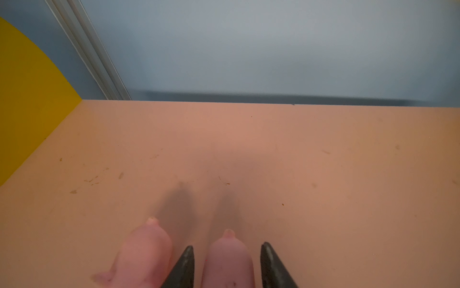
1. How far left or right of the fingertips is the small pink soft-plastic pig at pixel 139,268?
A) right 2 in
B) left 2 in
B
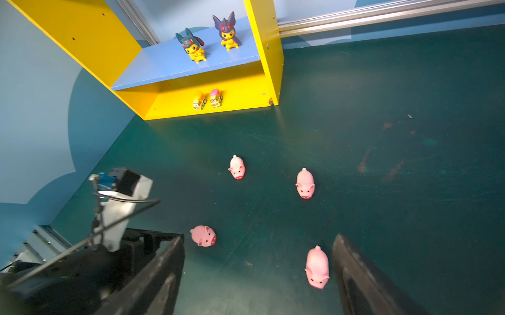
2. How far left or right of the fingertips is the small pink soft-plastic pig at pixel 202,233?
A) right 4 in
B) left 4 in
B
